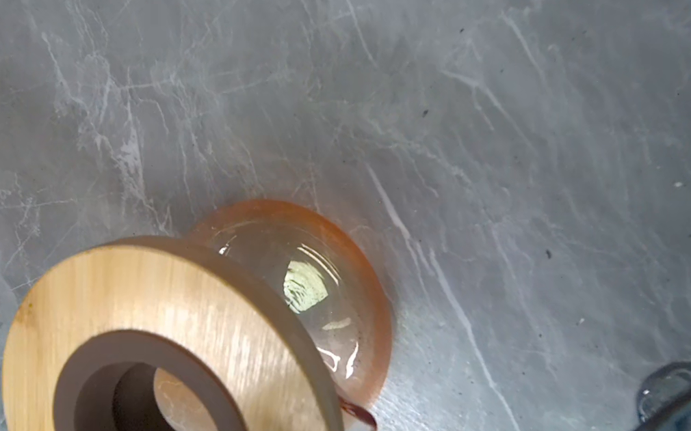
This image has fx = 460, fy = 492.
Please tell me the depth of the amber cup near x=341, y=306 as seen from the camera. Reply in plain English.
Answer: The camera is 19.9 cm from the amber cup near x=341, y=306.
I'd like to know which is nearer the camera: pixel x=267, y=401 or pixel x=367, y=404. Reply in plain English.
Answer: pixel x=267, y=401
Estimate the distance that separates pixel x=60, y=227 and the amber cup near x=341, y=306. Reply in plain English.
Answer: approx 15.2 cm
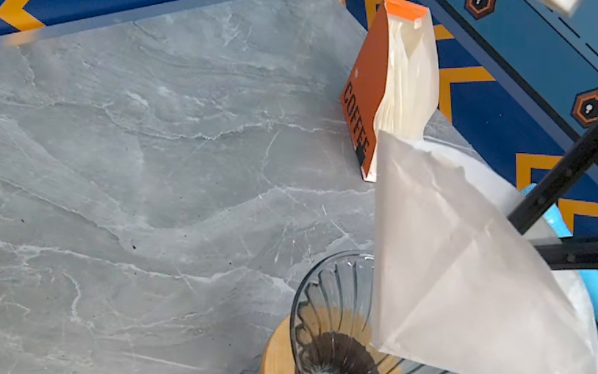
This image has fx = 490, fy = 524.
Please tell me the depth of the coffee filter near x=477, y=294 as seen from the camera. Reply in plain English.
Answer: The camera is 20.4 cm from the coffee filter near x=477, y=294.
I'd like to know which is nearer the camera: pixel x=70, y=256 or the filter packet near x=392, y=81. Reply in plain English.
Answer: pixel x=70, y=256
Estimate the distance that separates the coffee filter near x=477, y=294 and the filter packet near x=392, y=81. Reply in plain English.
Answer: approx 35.8 cm
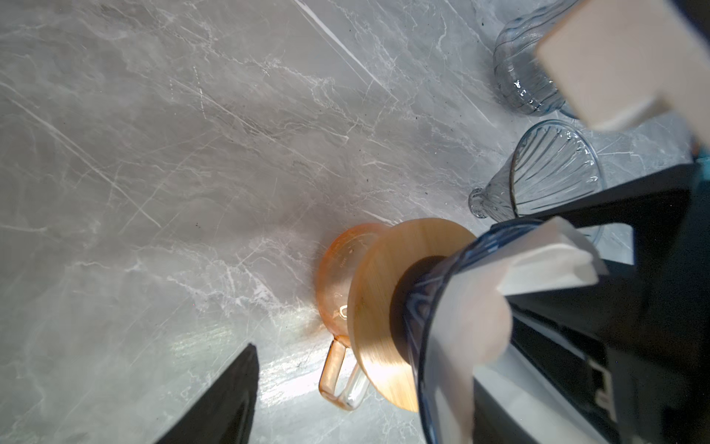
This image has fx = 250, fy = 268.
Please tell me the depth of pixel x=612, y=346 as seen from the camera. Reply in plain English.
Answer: The camera is 6.9 cm from pixel x=612, y=346.
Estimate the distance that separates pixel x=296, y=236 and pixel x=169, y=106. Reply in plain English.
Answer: approx 13.8 cm
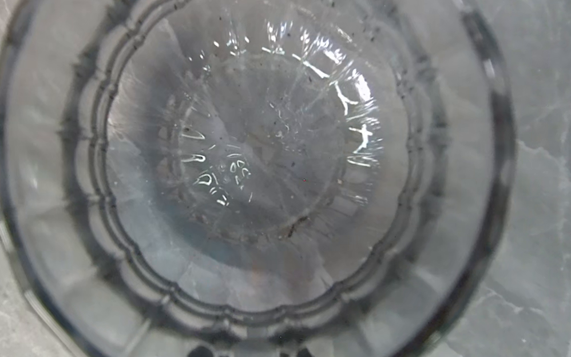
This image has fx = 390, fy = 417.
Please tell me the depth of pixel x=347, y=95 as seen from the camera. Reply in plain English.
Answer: The camera is 14.8 cm from pixel x=347, y=95.
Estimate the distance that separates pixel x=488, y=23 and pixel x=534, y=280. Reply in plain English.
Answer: approx 9.6 cm
